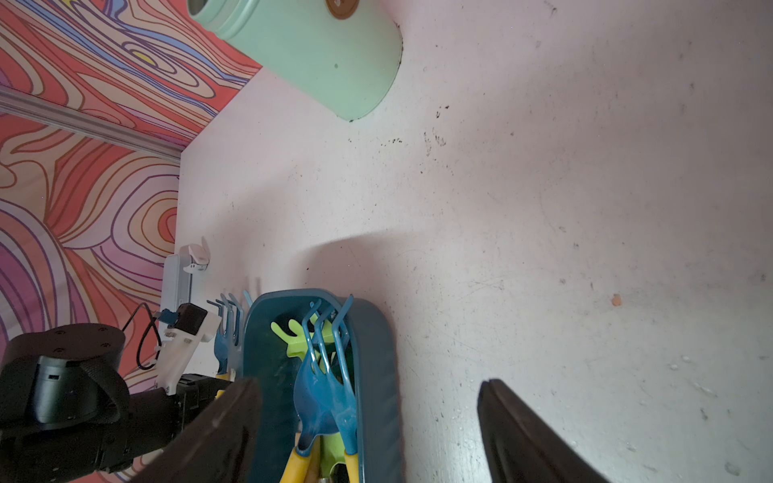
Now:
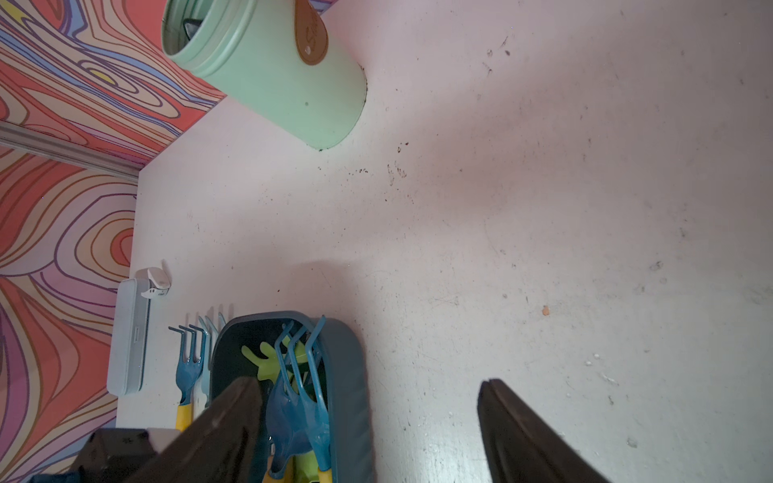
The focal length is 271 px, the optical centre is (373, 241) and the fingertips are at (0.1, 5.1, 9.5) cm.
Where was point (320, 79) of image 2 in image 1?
[351, 36]
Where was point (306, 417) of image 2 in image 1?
[332, 398]
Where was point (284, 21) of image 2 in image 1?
out of view
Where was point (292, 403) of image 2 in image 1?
[319, 382]
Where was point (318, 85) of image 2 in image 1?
[349, 42]
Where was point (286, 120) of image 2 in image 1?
[315, 87]
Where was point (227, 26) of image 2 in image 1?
out of view
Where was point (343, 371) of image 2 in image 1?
[371, 354]
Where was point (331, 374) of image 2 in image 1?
[358, 357]
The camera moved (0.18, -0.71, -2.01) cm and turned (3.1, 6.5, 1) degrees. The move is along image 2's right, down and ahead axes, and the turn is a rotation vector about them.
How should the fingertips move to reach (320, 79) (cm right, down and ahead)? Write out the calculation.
Same point in image 1: (351, 36)
Lens distortion: small
With the camera's turn undone = (351, 36) rotated by (-3.1, -6.5, -1) degrees = (318, 56)
Shift in y = 56 − 79 = -23 px
Pixels from centre = 56 − 241 = -185 px
Depth = (focal length × move down − pixels from centre × move ahead) / shift = (271 × (-0.71) − (-185) × (-2.01)) / (-23) = (-192.41 − 371.85) / (-23) = -564.26 / (-23) = 24.5 cm
Right of the camera ≈ -4.8 cm
Down from the camera ≈ -13.6 cm
Offset = (right, down, depth) − fingertips = (-4.8, -13.6, 24.5) − (0.1, 5.1, 9.5) = (-4.9, -18.7, 15.0) cm
If I closed now, would that point be between the fingertips? no
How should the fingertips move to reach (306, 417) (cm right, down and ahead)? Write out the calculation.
Same point in image 1: (332, 398)
Lens distortion: small
With the camera's turn undone = (332, 398) rotated by (-3.1, -6.5, -1) degrees = (301, 423)
Shift in y = 423 − 417 = 6 px, too small to triangulate
Estimated depth ≈ 22.3 cm
Right of the camera ≈ -5.5 cm
Down from the camera ≈ 13.6 cm
Offset = (right, down, depth) − fingertips = (-5.5, 13.6, 22.3) − (0.1, 5.1, 9.5) = (-5.6, 8.5, 12.8) cm
If I closed now, would that point be between the fingertips? no
